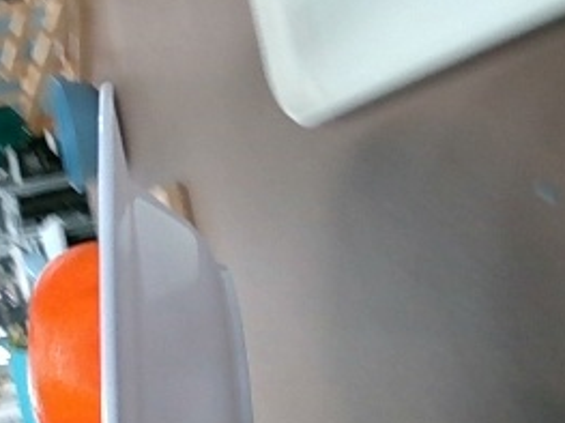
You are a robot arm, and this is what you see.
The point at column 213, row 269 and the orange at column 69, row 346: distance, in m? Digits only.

0.05

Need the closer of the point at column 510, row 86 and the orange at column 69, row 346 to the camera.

orange at column 69, row 346

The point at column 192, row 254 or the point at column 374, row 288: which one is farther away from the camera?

point at column 374, row 288

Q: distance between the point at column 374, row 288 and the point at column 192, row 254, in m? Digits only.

0.21

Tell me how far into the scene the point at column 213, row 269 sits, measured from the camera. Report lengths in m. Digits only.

0.21

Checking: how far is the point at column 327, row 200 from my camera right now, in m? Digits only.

0.43

